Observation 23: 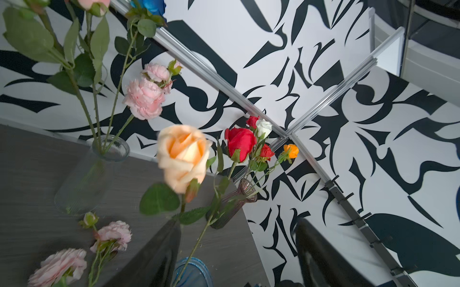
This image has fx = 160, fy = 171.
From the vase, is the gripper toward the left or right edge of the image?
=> right
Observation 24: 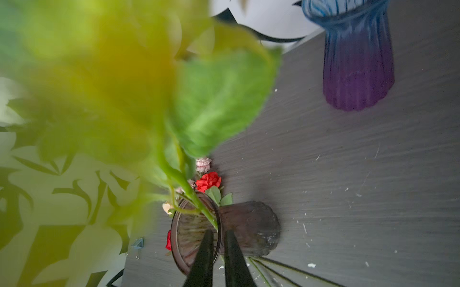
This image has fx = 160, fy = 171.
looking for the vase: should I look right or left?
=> right
